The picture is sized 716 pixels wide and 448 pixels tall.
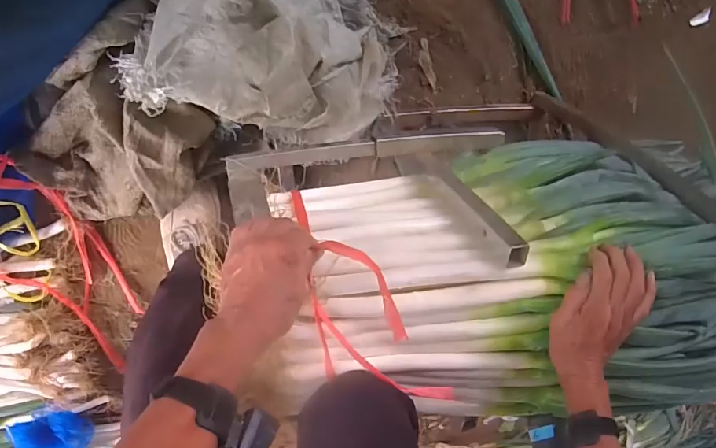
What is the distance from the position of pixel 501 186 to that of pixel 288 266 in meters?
0.33

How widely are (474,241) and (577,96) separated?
65.4cm

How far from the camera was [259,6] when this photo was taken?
0.60 meters

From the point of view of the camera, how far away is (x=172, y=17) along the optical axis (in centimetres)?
42.9

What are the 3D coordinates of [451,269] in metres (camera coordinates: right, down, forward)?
(0.097, 0.045, 0.492)

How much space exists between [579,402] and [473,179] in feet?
1.05

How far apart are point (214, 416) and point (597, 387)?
40.0 centimetres

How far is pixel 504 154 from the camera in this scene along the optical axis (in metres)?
0.68

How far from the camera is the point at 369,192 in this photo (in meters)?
0.62

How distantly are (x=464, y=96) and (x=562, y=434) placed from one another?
625 mm

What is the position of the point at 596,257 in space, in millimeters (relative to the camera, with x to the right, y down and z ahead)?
(259, 25, 478)

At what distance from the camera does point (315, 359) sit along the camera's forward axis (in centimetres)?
51.9

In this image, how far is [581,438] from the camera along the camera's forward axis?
1.447ft

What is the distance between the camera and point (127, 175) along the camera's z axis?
648 millimetres

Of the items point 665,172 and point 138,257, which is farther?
point 138,257

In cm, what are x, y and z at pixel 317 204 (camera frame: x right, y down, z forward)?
(-4.9, -2.4, 59.2)

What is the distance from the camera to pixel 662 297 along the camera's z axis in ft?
1.61

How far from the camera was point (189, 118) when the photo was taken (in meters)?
0.63

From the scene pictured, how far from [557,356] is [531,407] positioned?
0.14 m
